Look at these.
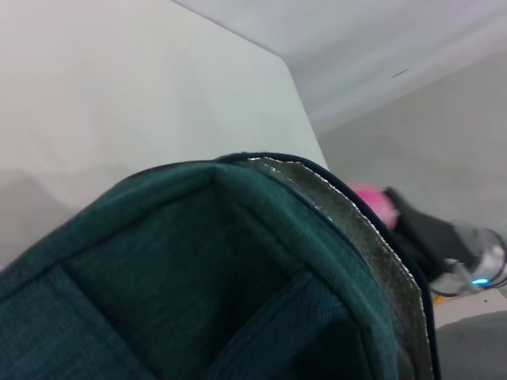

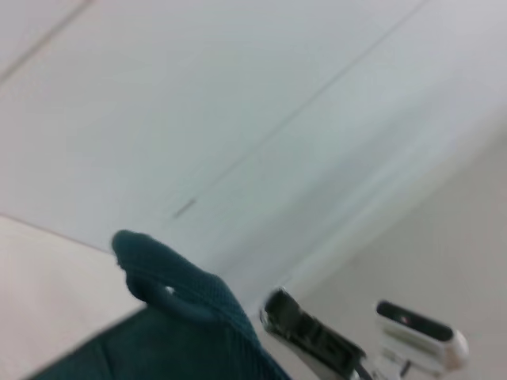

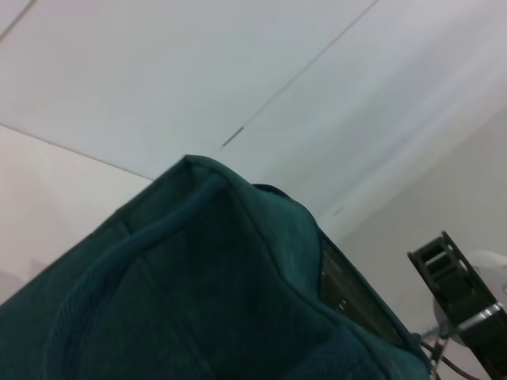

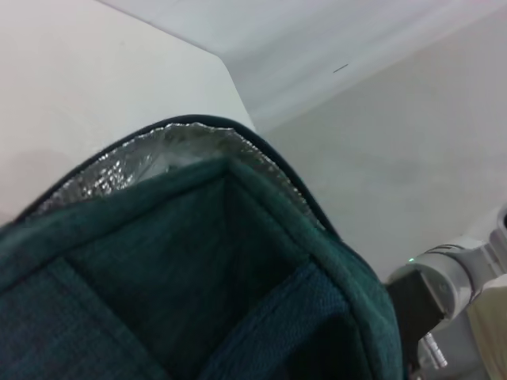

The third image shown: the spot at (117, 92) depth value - 51.9 cm
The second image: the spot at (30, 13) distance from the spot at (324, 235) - 102.3 cm
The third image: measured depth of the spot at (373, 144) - 110.5 cm
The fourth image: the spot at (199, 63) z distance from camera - 72.9 cm
